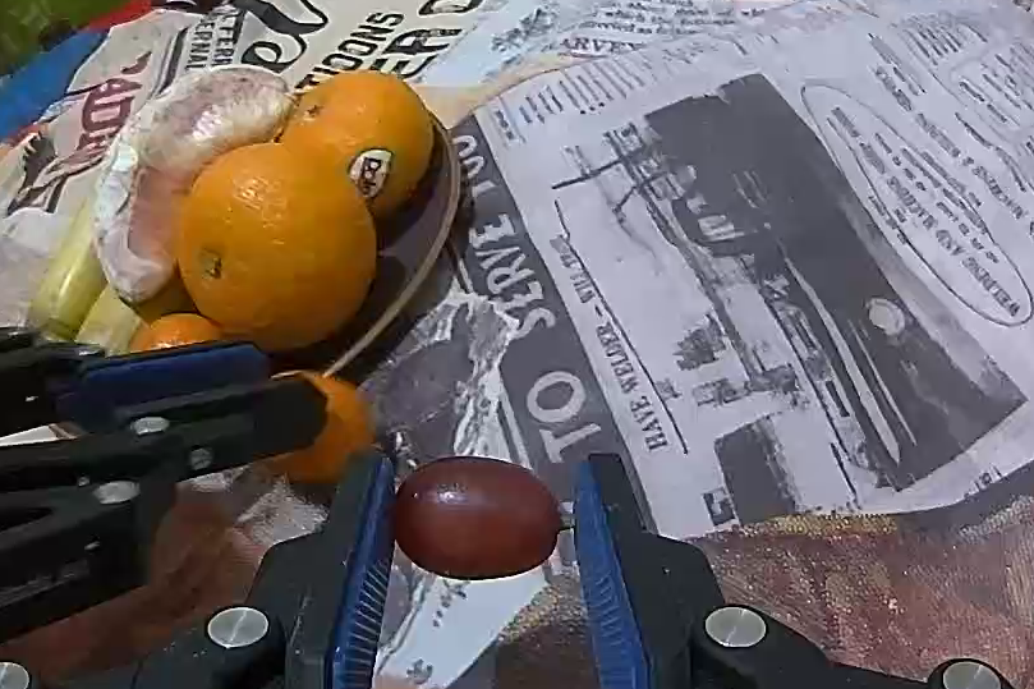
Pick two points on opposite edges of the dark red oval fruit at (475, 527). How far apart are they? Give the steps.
Physical size ≈ 2.0 cm
Edges: (468, 581), (486, 458)
Apparent size = √((486 - 468)² + (581 - 458)²) = 124 px
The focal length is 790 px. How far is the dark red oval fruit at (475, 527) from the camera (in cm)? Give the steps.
Depth = focal length × physical size / apparent size = 790 × 2.0 / 124 = 12.7 cm
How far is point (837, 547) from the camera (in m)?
0.169
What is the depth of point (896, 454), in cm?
18.4
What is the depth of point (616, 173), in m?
0.276
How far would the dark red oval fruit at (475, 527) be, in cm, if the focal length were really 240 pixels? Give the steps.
Depth = focal length × physical size / apparent size = 240 × 2.0 / 124 = 3.9 cm
